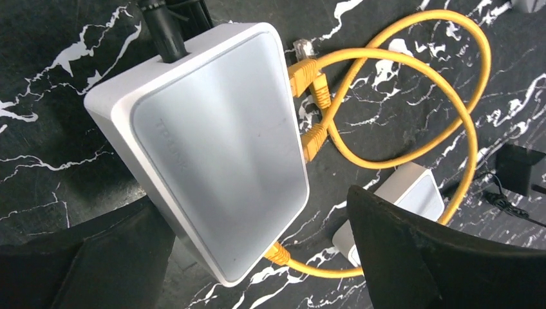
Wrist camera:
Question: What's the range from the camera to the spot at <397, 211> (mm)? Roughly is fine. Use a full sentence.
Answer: The depth of the spot at <397, 211> is 102 mm.

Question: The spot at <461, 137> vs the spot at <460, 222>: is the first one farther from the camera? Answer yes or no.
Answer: no

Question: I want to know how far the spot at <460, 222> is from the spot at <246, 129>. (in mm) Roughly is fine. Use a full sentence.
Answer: The estimated distance from the spot at <246, 129> to the spot at <460, 222> is 353 mm.

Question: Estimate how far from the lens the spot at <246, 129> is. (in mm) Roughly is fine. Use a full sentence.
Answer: The spot at <246, 129> is at a depth of 104 mm.

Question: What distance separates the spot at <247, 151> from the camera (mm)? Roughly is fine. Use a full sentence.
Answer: Relative to the camera, the spot at <247, 151> sits at a depth of 107 mm.

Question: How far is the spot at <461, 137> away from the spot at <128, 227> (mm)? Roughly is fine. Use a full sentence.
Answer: A string stretched from the spot at <461, 137> to the spot at <128, 227> would measure 306 mm.

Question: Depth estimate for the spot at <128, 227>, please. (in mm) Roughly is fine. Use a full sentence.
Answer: The z-distance from the camera to the spot at <128, 227> is 93 mm.

